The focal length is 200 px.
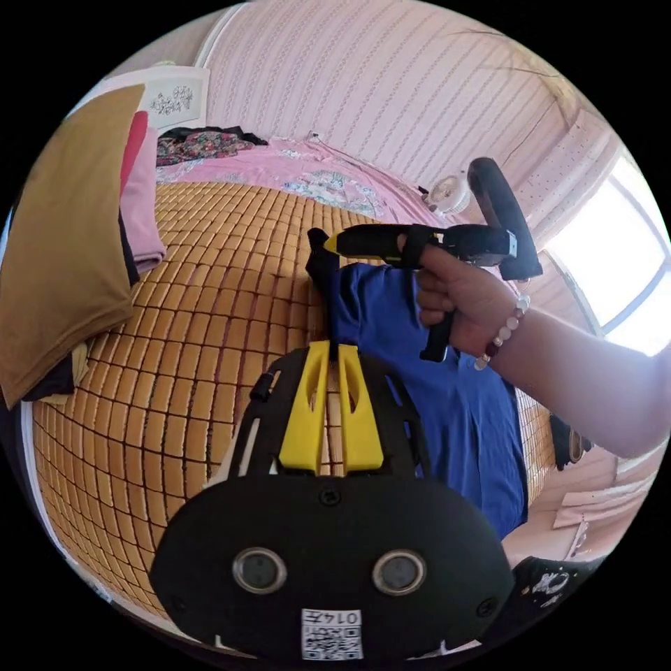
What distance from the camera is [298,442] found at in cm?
6.6

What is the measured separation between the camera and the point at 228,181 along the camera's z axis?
32.7 centimetres

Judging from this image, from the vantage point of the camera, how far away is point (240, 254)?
0.776 feet

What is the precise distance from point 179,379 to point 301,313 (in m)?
0.151

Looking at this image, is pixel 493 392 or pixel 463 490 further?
pixel 493 392

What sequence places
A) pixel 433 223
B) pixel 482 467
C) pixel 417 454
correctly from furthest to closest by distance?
pixel 433 223 → pixel 482 467 → pixel 417 454

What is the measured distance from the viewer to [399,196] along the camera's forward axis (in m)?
0.677

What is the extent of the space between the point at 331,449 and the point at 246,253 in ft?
0.867

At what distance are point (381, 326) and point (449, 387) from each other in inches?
5.63

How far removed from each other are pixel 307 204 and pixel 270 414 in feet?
1.494

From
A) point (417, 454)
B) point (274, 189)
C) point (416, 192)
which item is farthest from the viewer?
point (416, 192)

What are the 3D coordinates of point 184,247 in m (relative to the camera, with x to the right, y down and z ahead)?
(-0.213, -0.133, 0.208)

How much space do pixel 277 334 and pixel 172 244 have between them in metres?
0.215

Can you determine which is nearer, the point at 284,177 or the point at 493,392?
the point at 493,392

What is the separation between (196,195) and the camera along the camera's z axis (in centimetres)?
27.3

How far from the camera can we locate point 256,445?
6.3 cm

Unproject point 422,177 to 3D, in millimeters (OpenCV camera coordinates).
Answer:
(625, -1196, 1059)

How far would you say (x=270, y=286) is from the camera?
0.231m

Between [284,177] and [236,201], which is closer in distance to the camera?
[236,201]

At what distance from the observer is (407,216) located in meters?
0.571

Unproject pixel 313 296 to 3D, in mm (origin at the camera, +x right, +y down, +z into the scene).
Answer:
(-30, -60, 252)

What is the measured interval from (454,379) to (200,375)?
1.118 ft

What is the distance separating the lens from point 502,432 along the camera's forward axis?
273 millimetres
